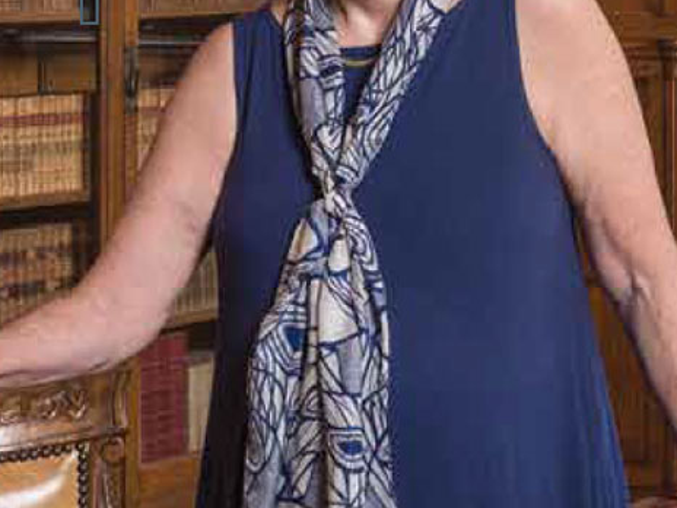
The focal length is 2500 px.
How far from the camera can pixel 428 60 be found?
262 cm

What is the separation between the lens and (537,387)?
8.52ft

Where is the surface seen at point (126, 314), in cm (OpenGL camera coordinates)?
(-23, -7, -273)

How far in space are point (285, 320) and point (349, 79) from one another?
27 centimetres

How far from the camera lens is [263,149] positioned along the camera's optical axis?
8.77 feet

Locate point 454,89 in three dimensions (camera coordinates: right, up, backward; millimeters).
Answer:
(121, 172, -2610)

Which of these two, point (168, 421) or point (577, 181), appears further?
point (168, 421)

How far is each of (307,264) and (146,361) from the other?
282 cm

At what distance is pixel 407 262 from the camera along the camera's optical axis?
2.59m

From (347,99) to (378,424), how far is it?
35cm

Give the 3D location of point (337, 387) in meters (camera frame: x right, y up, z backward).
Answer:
(0.00, -0.14, -2.54)

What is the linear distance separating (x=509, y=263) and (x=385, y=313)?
14 cm

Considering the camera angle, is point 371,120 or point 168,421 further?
point 168,421

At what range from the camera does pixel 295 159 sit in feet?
8.69

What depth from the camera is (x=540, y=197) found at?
2.59 metres

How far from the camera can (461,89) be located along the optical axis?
2.61 metres

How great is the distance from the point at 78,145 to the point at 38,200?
149 mm

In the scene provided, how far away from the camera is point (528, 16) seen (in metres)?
2.62

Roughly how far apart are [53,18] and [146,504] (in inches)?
41.5

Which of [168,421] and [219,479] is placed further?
[168,421]

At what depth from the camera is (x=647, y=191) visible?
2.58 metres
